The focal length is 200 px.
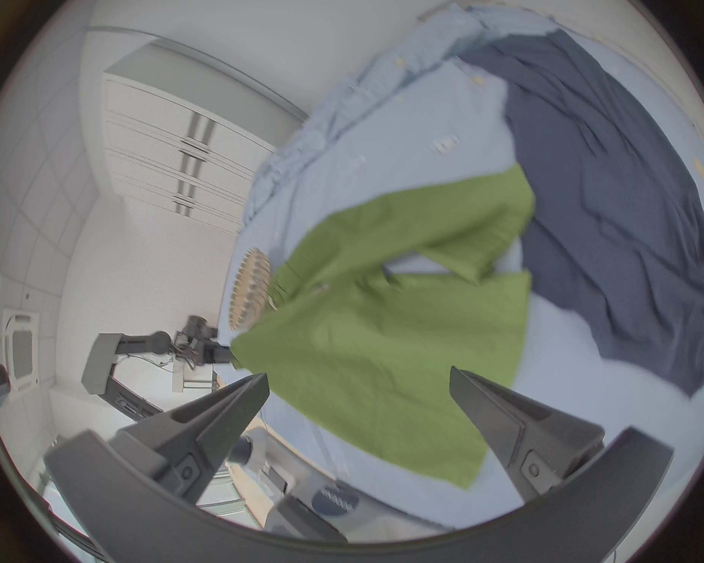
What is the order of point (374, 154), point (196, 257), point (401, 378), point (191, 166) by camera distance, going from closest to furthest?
point (401, 378)
point (374, 154)
point (191, 166)
point (196, 257)

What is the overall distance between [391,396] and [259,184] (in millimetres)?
1113

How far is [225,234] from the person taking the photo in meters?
2.215

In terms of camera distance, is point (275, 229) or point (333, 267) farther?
point (275, 229)

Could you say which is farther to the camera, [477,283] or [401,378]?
[401,378]

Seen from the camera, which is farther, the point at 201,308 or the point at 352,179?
the point at 201,308

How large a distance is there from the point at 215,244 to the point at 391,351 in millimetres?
2739

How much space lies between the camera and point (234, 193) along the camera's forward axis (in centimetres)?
155.9

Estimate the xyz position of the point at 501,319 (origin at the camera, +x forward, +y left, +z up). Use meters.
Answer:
(0.165, -0.151, -0.038)

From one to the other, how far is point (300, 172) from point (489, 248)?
2.461 ft

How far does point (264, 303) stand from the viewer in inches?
20.74

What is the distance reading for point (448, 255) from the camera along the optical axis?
0.216 metres

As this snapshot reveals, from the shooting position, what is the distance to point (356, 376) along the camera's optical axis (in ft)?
0.859

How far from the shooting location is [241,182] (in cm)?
143.0

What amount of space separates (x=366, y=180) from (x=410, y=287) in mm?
271

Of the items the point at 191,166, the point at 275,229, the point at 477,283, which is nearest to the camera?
the point at 477,283

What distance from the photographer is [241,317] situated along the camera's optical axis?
1.615 ft

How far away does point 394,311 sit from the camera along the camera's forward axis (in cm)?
25.5

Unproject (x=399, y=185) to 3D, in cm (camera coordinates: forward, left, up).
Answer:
(32.0, -8.5, 17.1)

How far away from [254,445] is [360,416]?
1.336 ft

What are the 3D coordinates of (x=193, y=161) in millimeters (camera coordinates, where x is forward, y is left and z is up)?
(1137, 1266, 950)

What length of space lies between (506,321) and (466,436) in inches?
5.05

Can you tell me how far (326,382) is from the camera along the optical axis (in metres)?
0.284
